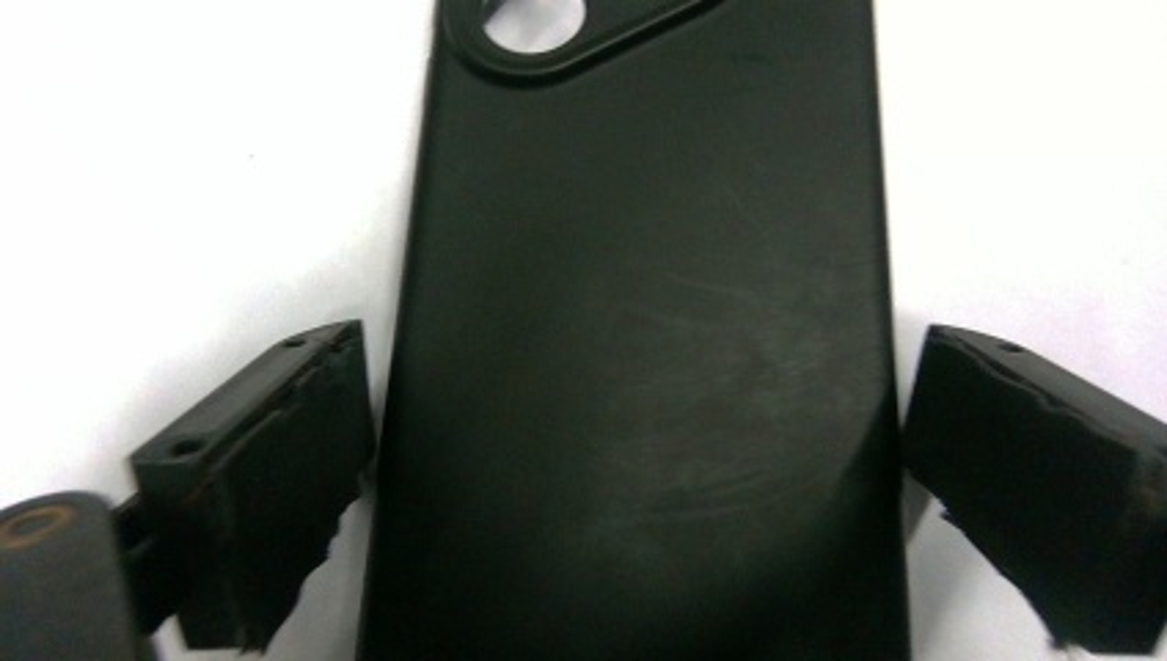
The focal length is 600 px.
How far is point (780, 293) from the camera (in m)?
0.094
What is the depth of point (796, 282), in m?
0.094
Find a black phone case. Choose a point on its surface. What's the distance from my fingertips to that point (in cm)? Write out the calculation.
Where the fingertips would meet: pixel (634, 370), depth ≈ 11.4 cm
Black phone case: pixel (637, 508), depth ≈ 8.9 cm
Forward = object depth - fingertip depth = 8.9 - 11.4 = -2.5 cm
Right of the fingertips ≈ -0.2 cm
Down from the fingertips ≈ 1.9 cm
Distance = √(forward² + right² + down²) = √((-2.5)² + (-0.2)² + 1.9²) = 3.1 cm
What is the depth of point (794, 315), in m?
0.093
